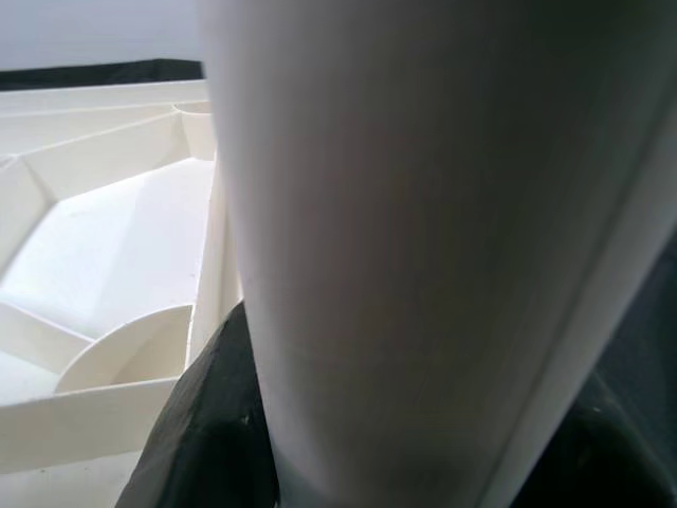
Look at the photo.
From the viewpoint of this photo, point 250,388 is 6.1 cm away.
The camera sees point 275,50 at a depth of 4.4 cm.
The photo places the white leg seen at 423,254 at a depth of 4.8 cm.
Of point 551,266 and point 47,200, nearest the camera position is point 551,266.
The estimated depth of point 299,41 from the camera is 4.3 cm.
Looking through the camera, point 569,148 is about 4.3 cm away.
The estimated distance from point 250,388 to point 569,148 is 5.0 cm.
